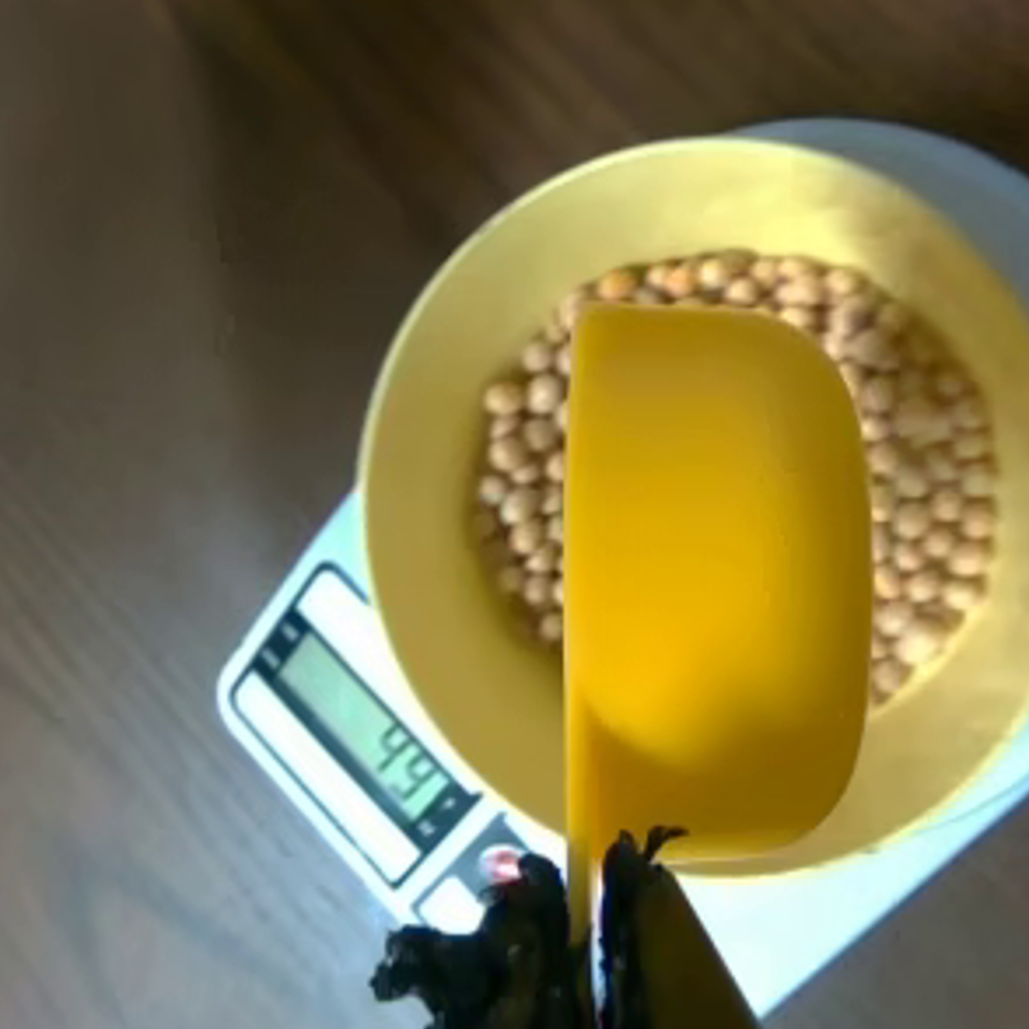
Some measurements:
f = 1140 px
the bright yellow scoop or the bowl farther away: the bowl
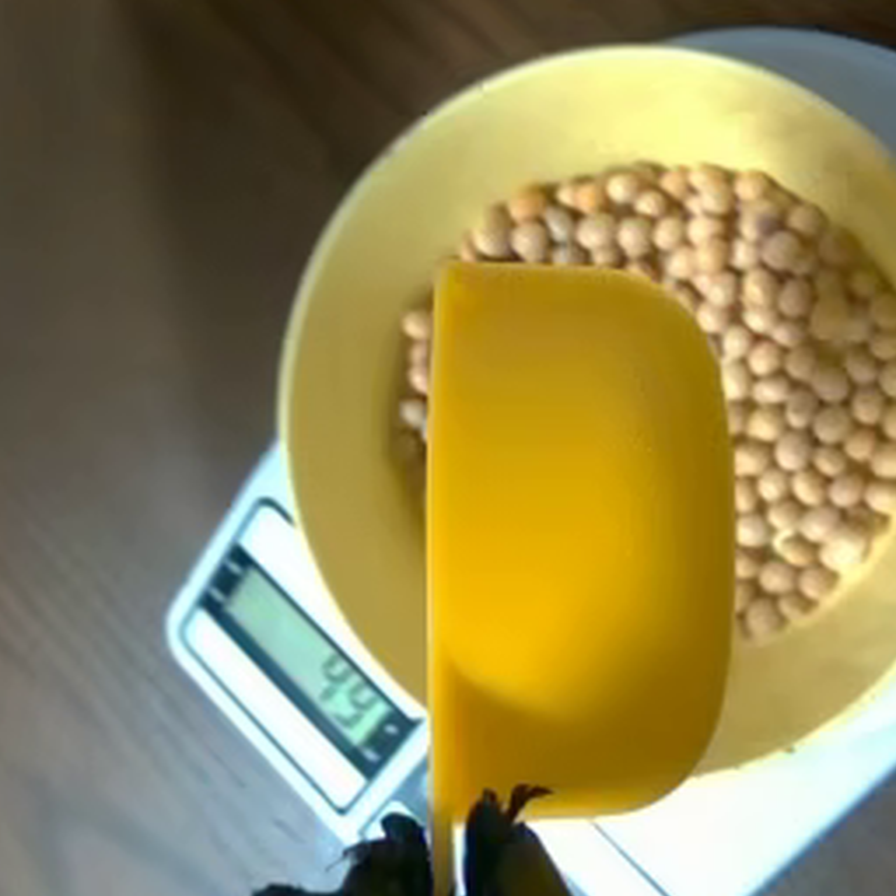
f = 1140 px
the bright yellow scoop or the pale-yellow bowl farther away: the pale-yellow bowl
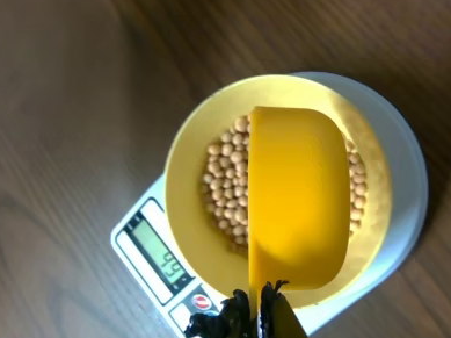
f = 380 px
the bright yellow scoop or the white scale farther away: the white scale
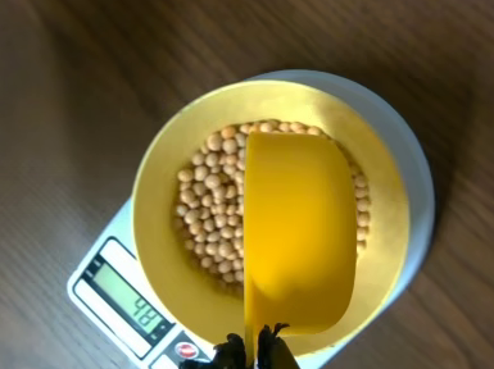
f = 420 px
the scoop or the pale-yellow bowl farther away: the pale-yellow bowl
